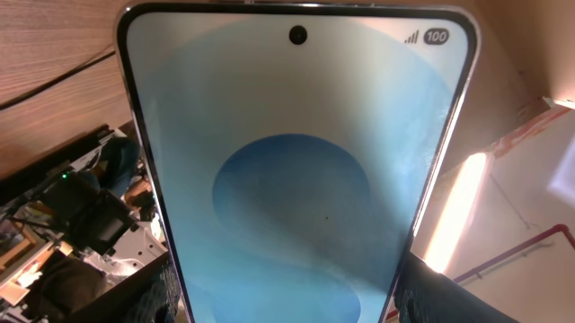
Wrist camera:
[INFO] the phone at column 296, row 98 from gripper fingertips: 5.7 centimetres.
